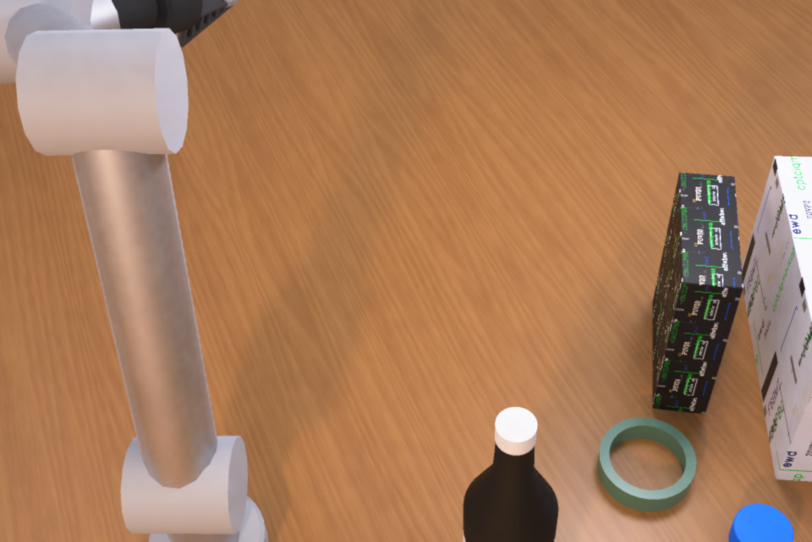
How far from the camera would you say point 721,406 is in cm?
110.2

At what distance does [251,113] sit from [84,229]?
11.79 inches

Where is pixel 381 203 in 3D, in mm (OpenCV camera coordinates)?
(-32, -87, 1336)

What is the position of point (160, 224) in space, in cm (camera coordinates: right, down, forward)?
(-17.8, -3.3, 74.7)

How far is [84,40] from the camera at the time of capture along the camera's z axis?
0.684m

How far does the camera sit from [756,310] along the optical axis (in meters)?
1.143

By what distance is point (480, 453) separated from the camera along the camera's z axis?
1.074 meters

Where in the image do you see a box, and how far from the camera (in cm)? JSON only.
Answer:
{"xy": [695, 292], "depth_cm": 96.1}

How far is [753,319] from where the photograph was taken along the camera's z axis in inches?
45.53

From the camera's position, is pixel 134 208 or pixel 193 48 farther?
pixel 193 48

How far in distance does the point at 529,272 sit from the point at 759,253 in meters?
0.265

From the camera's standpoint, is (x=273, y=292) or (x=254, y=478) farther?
(x=273, y=292)

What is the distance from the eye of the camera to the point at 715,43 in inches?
60.74

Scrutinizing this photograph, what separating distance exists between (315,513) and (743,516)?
0.417m

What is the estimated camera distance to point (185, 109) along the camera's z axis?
29.33 inches

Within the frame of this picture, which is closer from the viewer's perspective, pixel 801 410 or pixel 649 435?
pixel 801 410

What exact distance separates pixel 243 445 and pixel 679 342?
0.435 m

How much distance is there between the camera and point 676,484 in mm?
1012
